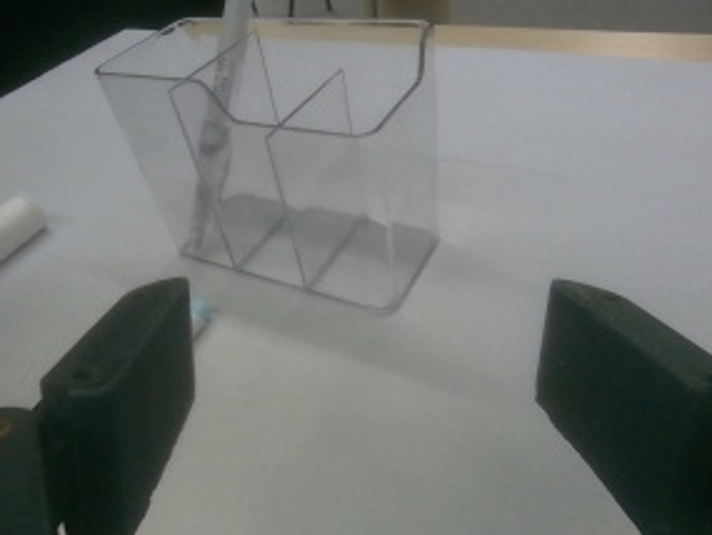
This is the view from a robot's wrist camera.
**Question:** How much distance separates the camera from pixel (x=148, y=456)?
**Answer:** Approx. 75 mm

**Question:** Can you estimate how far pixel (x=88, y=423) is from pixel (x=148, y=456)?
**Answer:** Approx. 14 mm

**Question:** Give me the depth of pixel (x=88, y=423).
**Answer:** Approx. 63 mm

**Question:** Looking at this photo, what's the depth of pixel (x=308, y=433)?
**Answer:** Approx. 199 mm

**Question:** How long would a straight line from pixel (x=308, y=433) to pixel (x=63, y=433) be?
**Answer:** Approx. 142 mm

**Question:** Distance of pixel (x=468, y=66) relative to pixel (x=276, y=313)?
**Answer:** Approx. 265 mm

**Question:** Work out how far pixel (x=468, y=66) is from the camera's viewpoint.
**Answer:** Approx. 410 mm

